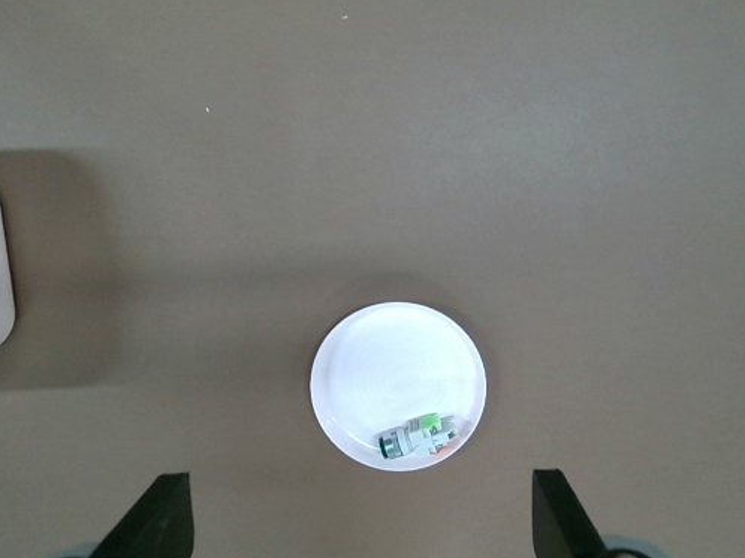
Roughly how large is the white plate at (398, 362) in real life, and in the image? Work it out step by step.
Physical size ≈ 18.3 cm
Edge pixels: (311, 386), (485, 386)
Apparent size = 485 - 311 = 174 px
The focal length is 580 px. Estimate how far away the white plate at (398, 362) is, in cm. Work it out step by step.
Distance = focal length × physical size / apparent size = 580 × 18.3 / 174 = 61.0 cm
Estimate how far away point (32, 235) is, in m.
0.61
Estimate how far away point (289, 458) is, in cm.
64.2
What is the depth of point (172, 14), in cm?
57.9
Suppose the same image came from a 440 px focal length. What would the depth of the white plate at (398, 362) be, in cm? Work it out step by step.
Distance = focal length × physical size / apparent size = 440 × 18.3 / 174 = 46.3 cm
